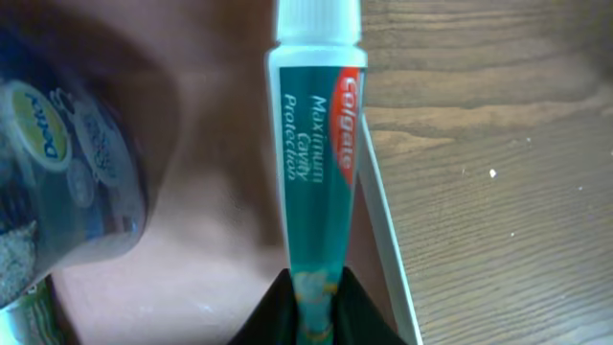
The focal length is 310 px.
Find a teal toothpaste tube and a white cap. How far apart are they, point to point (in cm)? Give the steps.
Teal toothpaste tube: pixel (318, 61), depth ≈ 6.3 cm
White cap: pixel (316, 20), depth ≈ 6.4 cm
Difference across the image ≈ 0.9 cm
Depth difference = 6.4 - 6.3 = 0.1 cm
Distance = √(difference across the image² + depth difference²) = √(0.9² + 0.1²) = 0.9 cm
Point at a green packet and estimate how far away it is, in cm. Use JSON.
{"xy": [29, 327], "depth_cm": 12.6}
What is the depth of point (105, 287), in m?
0.15
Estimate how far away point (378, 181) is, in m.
0.19
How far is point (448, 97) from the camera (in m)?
0.21
